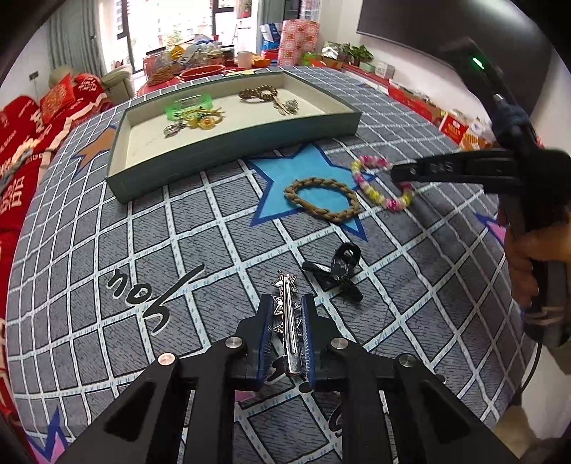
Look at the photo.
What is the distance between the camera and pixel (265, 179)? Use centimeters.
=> The depth is 19.2 cm.
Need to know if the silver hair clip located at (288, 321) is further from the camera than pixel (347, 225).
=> nope
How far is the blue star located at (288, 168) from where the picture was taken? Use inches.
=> The depth is 8.0 in.
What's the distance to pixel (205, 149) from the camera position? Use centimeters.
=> Depth: 17.4 cm.
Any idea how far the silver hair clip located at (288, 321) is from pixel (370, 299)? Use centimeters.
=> I get 6.0 cm.
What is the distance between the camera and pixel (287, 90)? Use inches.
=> Approximately 13.2 in.
